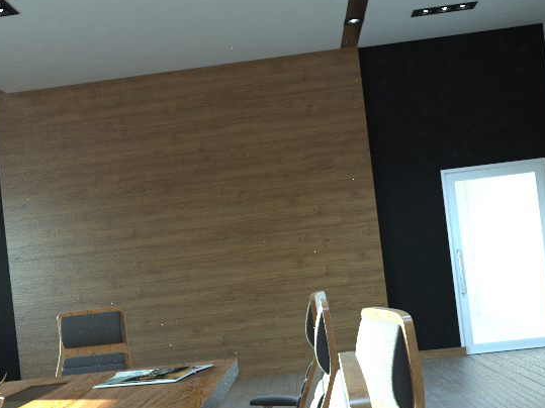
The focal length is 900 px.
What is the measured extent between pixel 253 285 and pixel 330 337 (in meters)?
7.97

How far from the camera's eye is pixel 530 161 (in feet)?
34.6

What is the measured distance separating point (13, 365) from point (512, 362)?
5758mm

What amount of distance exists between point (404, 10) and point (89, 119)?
3.89m

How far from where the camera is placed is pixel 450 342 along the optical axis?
1046 cm

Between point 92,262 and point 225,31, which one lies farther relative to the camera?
point 92,262

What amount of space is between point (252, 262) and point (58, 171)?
258cm

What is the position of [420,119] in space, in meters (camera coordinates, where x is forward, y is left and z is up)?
(10.65, -1.71, 0.98)

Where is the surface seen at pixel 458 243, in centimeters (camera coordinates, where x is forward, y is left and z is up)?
(1054, -215, -47)

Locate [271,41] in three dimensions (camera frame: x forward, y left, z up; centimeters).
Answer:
(994, 2, 177)

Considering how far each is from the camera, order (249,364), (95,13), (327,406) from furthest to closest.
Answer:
1. (249,364)
2. (95,13)
3. (327,406)

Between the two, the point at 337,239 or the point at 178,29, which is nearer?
the point at 178,29

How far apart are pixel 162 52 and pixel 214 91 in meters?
1.08

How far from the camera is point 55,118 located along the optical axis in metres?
10.7

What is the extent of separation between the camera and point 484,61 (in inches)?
420

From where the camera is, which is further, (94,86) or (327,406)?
(94,86)

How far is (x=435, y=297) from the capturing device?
10.5 m

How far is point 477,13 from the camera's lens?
988 centimetres

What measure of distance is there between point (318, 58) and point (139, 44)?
2308 millimetres

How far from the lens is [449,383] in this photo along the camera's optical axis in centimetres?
835

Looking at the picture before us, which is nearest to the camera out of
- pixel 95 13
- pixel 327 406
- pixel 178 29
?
pixel 327 406

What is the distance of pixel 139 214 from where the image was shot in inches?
417

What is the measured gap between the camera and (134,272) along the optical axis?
10.5m
